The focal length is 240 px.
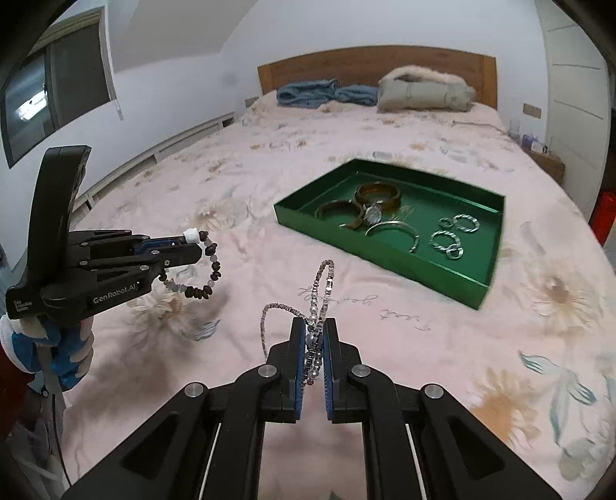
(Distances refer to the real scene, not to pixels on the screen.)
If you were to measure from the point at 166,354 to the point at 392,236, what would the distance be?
0.30 metres

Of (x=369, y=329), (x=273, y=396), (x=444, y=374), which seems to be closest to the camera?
(x=273, y=396)

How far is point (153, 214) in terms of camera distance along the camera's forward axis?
1.628 feet

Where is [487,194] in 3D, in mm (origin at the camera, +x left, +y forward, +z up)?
(-278, 294, 108)

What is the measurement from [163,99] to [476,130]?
6.968 ft

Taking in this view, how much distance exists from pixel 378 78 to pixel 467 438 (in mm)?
1861

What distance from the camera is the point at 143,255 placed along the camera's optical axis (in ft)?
0.48

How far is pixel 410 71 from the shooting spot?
3.082 ft

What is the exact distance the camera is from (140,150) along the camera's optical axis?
1.28m

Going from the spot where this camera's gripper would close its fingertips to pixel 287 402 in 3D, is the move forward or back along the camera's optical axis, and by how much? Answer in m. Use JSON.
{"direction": "back", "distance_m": 0.065}

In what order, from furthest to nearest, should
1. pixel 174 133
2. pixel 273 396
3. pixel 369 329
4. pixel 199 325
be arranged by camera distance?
pixel 174 133 → pixel 199 325 → pixel 369 329 → pixel 273 396

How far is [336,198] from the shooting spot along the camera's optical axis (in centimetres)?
39.0

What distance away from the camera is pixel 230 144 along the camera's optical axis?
3.172ft

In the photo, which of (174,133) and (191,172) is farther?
(174,133)

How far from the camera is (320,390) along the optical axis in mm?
171

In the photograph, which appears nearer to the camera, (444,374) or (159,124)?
(444,374)

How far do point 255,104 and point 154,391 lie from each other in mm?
1847

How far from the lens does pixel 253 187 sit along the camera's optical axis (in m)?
0.48

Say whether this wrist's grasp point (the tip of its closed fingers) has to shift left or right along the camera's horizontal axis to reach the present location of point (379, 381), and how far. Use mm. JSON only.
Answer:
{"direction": "right", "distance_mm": 20}

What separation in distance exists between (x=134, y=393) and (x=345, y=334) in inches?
9.29

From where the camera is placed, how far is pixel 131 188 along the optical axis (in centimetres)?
82.2

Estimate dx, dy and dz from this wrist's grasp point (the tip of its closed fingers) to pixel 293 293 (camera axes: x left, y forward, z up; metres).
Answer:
(0.022, 0.119, 0.003)

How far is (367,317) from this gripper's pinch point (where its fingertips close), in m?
0.10

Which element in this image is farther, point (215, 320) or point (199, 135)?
point (199, 135)

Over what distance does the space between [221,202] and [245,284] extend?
256mm

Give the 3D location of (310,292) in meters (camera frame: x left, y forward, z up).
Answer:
(0.004, 0.245, -0.032)

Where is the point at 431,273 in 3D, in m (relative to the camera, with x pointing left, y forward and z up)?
(-0.115, 0.212, -0.011)
